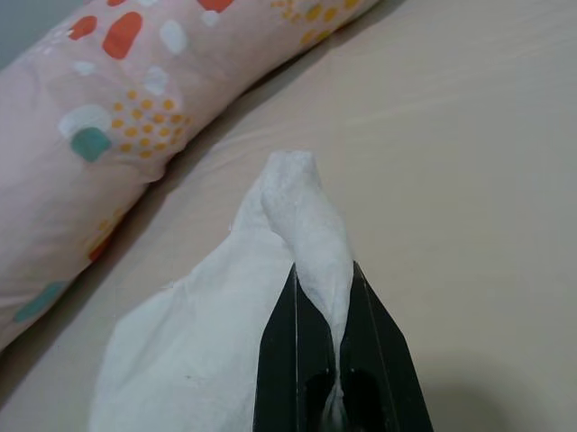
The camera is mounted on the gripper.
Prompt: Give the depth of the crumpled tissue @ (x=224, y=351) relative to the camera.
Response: roughly 0.117 meters

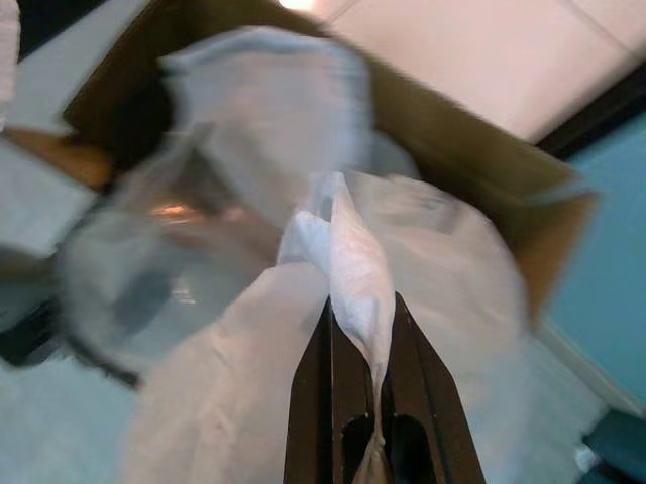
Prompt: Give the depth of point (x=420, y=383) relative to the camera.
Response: roughly 0.072 meters

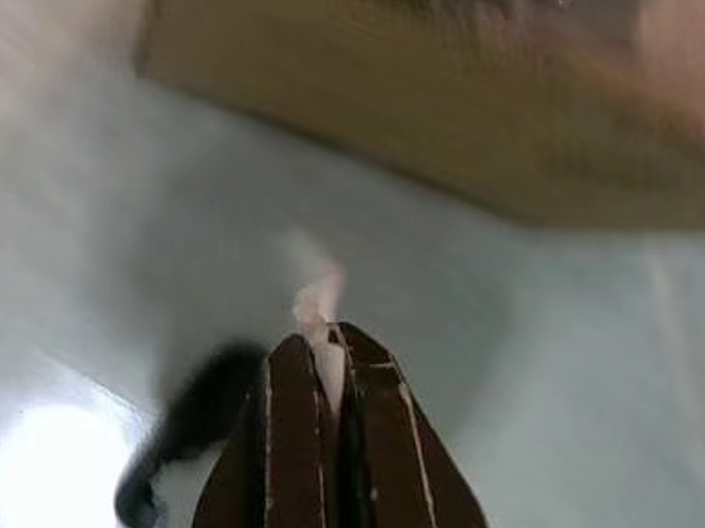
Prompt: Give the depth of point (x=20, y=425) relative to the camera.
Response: roughly 0.575 meters

